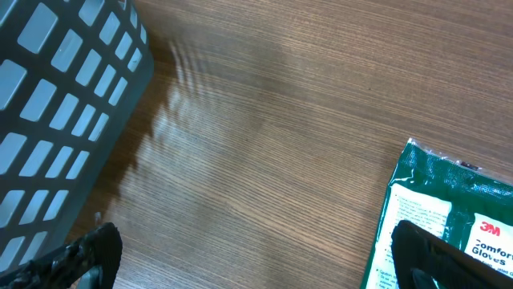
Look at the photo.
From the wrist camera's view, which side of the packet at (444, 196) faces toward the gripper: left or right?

left

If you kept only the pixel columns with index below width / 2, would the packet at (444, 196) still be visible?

no

